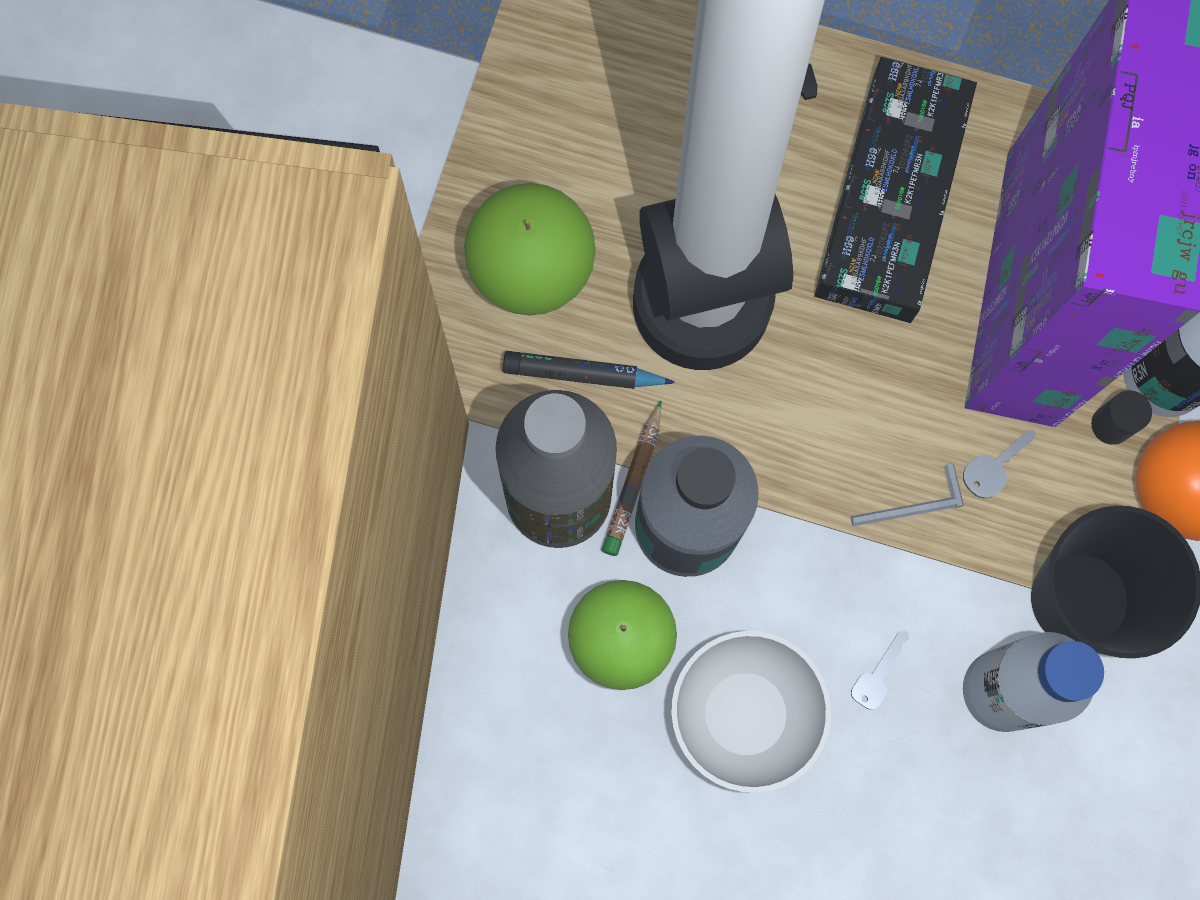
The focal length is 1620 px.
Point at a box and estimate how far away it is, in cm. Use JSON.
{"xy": [896, 190], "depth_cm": 98.8}
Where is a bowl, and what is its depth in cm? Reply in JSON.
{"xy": [751, 711], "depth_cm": 94.5}
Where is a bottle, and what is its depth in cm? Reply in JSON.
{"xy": [557, 467], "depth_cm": 81.2}
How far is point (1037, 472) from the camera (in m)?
0.98
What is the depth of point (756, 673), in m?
0.95
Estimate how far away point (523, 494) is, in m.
0.84
